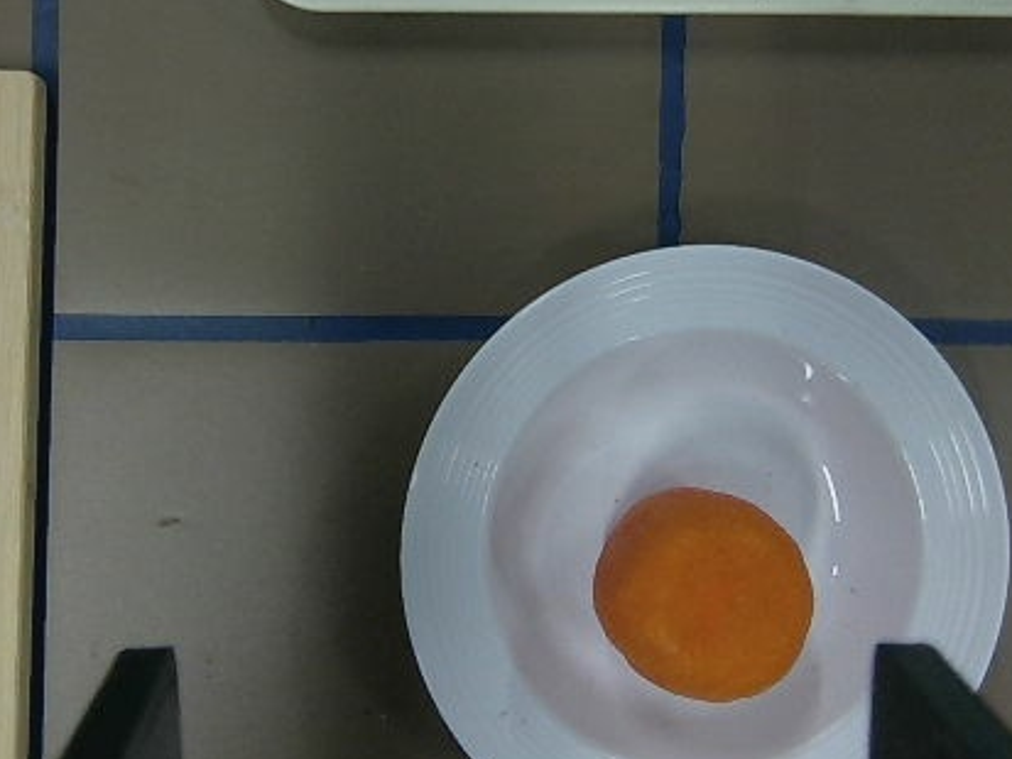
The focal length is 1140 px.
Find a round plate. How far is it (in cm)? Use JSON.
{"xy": [743, 373], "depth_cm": 44.7}
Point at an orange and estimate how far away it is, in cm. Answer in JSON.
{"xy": [699, 576], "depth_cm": 39.0}
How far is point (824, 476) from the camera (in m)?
0.45
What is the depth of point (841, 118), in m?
0.47
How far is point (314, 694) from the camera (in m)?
0.45
